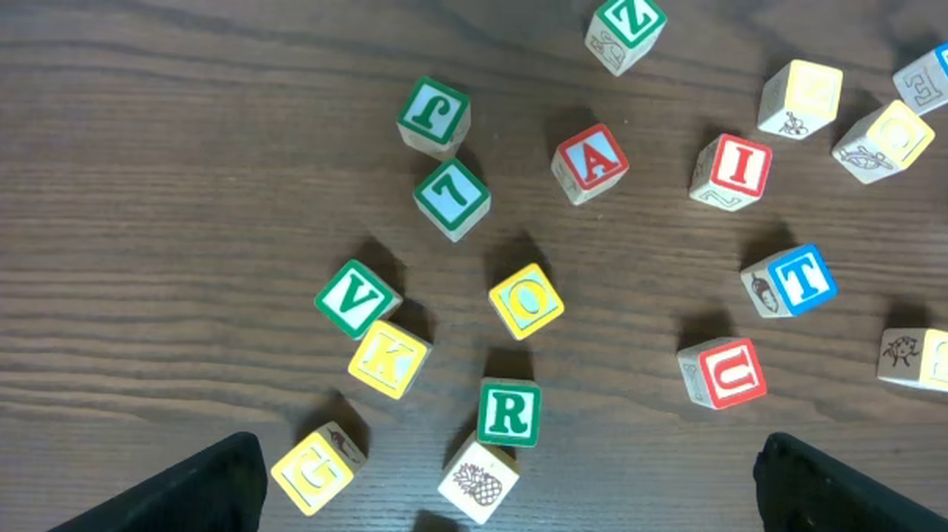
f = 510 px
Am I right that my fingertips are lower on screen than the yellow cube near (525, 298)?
Yes.
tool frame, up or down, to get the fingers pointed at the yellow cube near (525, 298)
Down.
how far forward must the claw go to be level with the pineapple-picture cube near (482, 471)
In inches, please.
4.4 in.
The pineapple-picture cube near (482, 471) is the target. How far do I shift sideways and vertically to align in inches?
Left: 0.4 in, then down: 4.7 in.
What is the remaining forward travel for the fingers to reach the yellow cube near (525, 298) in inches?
6.3 in.
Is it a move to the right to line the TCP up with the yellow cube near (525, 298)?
Yes.
